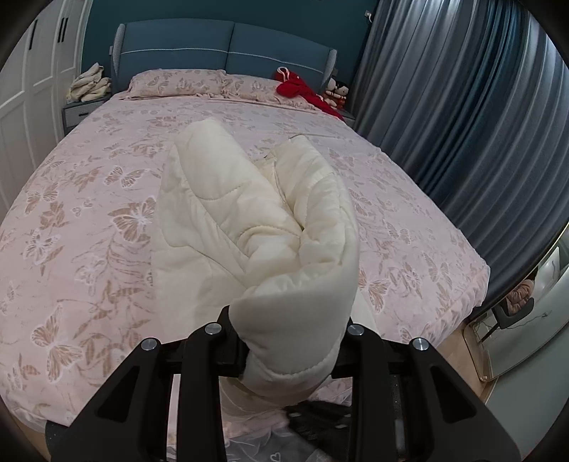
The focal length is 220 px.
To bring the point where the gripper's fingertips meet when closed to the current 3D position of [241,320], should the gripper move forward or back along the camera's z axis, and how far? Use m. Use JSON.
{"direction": "back", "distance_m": 0.064}

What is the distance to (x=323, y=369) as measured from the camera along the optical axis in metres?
0.070

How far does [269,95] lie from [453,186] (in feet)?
4.646

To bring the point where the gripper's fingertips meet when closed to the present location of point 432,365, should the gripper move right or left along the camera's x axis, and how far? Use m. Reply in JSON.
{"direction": "right", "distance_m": 0.051}

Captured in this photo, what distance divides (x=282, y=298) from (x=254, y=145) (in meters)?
0.786

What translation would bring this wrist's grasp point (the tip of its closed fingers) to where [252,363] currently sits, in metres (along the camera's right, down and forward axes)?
(-0.011, 0.013, -0.062)

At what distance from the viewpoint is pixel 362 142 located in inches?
48.11

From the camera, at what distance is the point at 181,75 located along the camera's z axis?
104.8 centimetres

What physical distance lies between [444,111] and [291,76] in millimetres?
1209

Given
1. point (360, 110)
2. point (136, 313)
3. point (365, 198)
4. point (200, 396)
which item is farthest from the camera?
point (360, 110)

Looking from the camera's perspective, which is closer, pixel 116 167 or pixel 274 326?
pixel 274 326

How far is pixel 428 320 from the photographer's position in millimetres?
410

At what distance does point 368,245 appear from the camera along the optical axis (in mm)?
533

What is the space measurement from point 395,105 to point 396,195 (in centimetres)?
126.6

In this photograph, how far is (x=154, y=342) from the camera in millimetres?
66

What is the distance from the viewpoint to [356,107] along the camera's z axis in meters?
1.969

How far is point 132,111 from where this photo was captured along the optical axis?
0.805 metres

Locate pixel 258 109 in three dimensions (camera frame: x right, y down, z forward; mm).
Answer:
(-155, -731, 1165)

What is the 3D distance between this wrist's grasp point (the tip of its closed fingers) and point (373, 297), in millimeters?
359

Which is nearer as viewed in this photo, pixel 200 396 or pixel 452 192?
pixel 200 396

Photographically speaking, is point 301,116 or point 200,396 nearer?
point 200,396

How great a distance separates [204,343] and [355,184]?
30.55 inches

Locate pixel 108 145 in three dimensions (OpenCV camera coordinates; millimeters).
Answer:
(-629, -306, 548)

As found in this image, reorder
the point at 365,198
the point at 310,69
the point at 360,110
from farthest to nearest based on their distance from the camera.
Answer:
the point at 360,110, the point at 310,69, the point at 365,198

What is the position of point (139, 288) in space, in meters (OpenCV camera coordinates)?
(-0.245, 0.097, 0.304)

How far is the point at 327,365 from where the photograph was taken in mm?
70

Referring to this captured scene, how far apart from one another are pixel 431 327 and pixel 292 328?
1.718 ft
